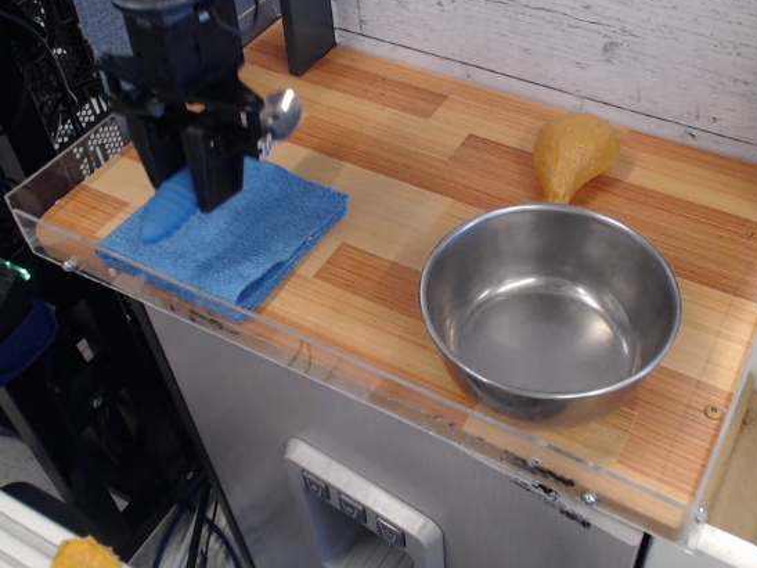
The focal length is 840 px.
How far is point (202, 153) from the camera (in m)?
0.40
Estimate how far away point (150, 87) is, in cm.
39.8
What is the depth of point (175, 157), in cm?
44.3
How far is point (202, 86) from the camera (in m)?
0.40
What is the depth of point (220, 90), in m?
0.40
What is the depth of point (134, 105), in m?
0.41
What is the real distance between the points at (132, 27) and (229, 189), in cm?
9.4
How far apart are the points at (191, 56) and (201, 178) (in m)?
0.06
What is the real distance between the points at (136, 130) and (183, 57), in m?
0.06
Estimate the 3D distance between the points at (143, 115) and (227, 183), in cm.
5.3
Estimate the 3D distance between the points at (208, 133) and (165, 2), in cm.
6.3
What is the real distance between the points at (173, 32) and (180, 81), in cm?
2.3
